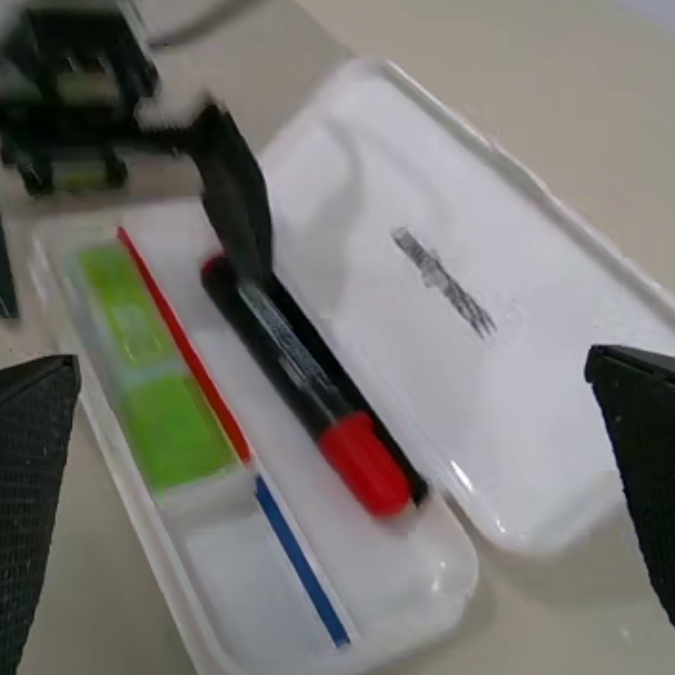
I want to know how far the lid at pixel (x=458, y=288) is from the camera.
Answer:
Around 0.271 meters.
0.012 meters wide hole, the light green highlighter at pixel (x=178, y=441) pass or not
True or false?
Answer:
False.
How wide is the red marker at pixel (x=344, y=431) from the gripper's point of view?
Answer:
That'd be about 0.017 meters.
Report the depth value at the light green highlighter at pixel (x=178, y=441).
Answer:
The depth is 0.238 meters.
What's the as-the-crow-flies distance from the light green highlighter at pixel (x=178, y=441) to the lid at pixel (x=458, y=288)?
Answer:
Straight line: 0.113 meters.
